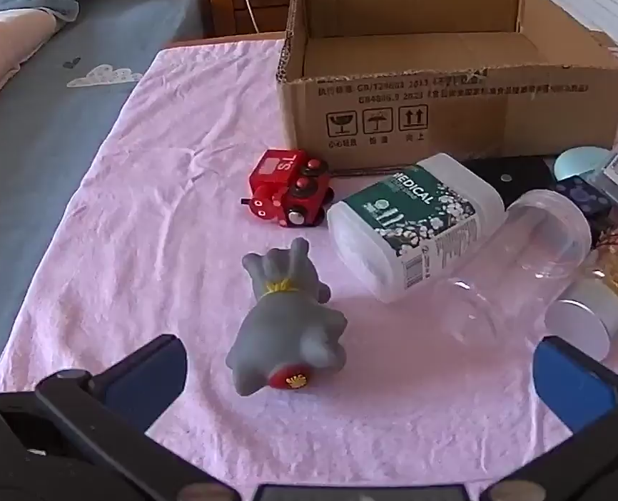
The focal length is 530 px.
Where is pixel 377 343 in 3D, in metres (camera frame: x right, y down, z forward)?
(0.035, 0.049, 0.274)

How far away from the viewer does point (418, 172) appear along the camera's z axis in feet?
1.01

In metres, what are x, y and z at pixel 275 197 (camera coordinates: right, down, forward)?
(-0.021, -0.033, 0.329)

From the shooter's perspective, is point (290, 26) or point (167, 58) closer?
point (290, 26)

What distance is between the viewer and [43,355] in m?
0.28

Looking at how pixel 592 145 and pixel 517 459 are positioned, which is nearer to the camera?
pixel 517 459

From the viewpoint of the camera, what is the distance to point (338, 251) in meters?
0.32

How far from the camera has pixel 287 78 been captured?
34.4cm

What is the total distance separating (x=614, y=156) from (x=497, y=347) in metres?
0.17

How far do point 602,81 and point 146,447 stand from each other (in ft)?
1.20

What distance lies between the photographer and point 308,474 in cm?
22.4

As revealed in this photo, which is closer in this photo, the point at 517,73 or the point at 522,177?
the point at 517,73

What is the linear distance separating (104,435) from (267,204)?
267mm

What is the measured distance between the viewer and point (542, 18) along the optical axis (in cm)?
46.0

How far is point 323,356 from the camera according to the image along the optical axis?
22.4cm

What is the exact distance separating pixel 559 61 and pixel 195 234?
361mm

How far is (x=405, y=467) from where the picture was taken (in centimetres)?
22.2

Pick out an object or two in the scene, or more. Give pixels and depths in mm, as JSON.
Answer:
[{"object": "pink cloth", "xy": [167, 178], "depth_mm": 397}]
